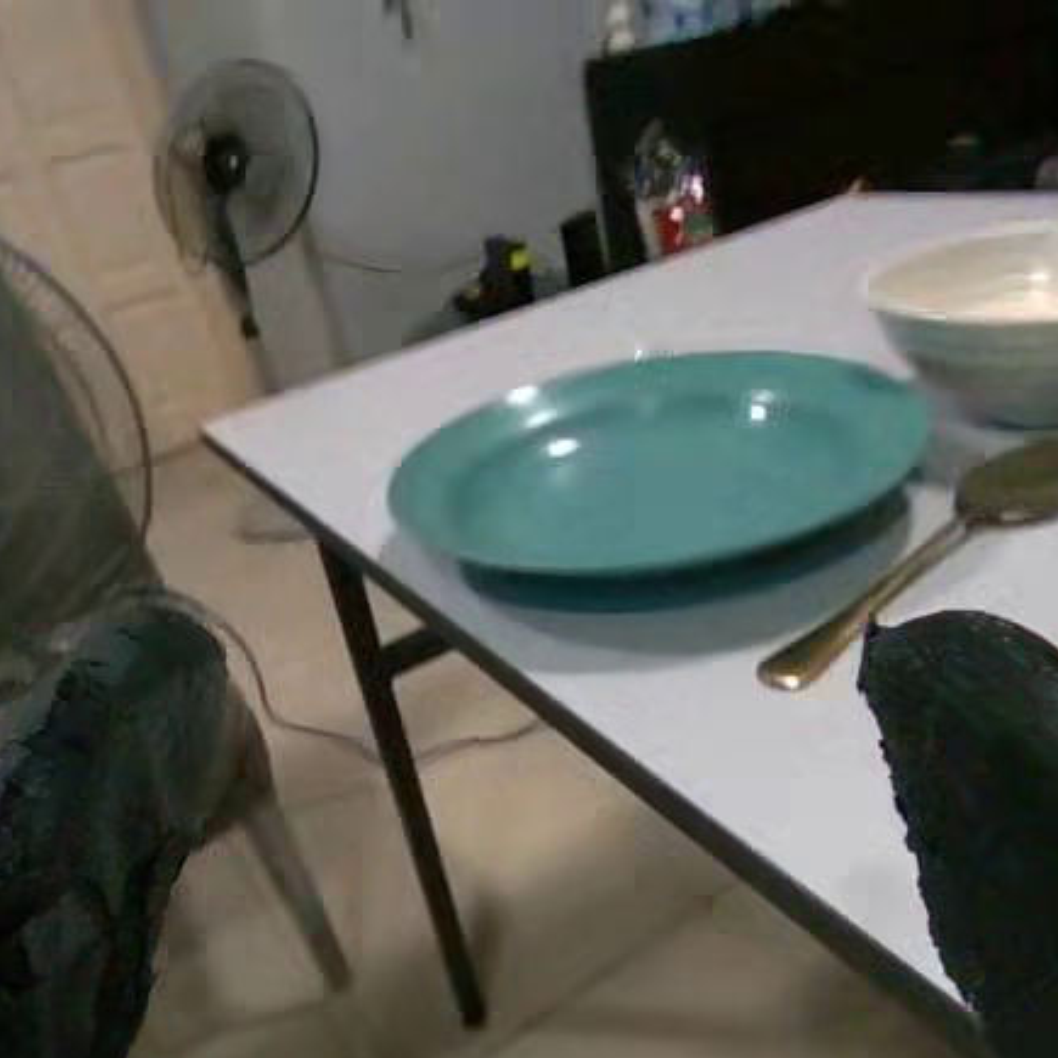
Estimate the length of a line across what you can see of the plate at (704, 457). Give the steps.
Physical size ≈ 21.8 cm
Edges: (393, 509), (928, 420)
Apparent size = √((928 - 393)² + (509 - 420)²) = 542 px
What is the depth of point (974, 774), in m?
0.079
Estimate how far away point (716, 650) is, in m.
0.337
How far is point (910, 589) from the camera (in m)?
0.345
